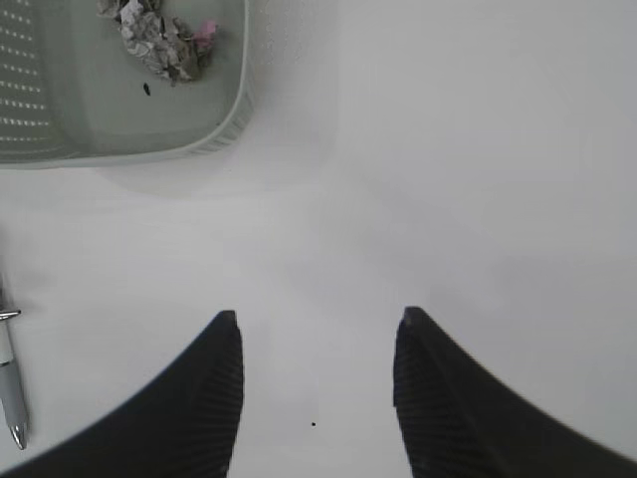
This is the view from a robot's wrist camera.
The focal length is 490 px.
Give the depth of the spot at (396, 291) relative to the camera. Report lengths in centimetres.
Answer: about 30.8 centimetres
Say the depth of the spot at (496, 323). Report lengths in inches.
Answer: about 12.1 inches
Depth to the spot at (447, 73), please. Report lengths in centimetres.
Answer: about 30.5 centimetres
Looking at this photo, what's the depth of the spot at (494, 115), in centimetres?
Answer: about 30.5 centimetres
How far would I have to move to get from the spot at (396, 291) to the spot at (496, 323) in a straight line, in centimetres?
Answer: about 6.5 centimetres
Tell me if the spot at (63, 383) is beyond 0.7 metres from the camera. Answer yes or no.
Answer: no
